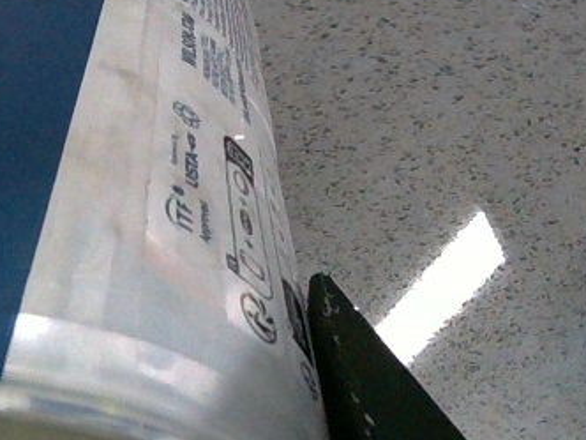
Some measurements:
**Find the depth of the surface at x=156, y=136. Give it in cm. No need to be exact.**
8 centimetres

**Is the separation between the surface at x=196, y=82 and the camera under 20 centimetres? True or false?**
True

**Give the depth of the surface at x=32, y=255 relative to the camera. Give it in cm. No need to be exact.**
6 centimetres

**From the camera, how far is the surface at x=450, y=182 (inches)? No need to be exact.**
13 inches

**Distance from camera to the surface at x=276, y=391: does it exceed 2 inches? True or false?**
True

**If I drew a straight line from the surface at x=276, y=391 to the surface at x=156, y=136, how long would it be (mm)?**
30 millimetres

